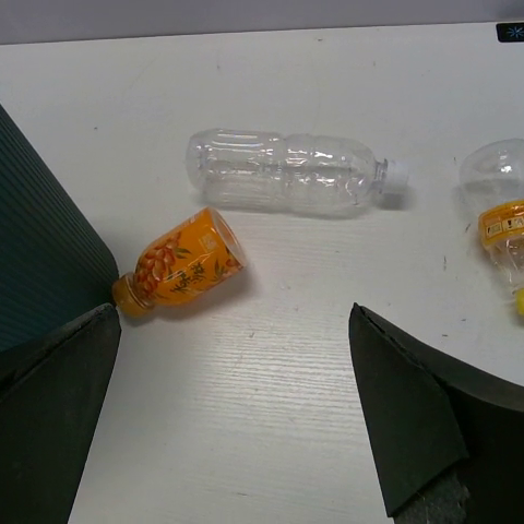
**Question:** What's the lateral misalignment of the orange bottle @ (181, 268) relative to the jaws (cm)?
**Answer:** left by 5.2 cm

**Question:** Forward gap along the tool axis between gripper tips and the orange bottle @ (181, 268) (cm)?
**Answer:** 13.9 cm

